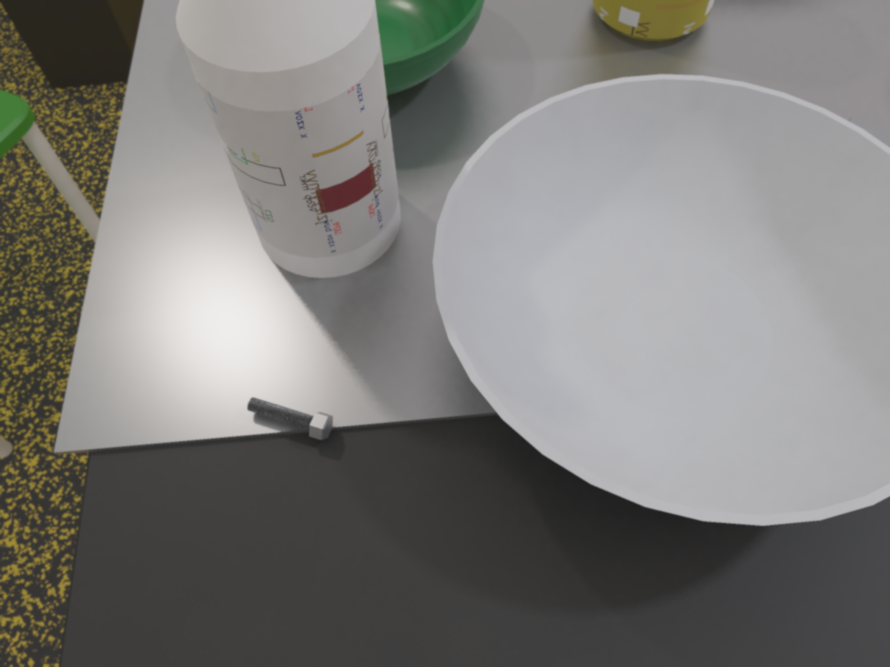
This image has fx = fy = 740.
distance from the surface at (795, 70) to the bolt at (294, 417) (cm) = 31
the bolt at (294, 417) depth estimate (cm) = 28
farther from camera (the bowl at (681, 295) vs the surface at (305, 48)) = bowl at (681, 295)
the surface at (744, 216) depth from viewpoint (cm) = 32
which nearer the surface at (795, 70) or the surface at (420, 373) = surface at (420, 373)
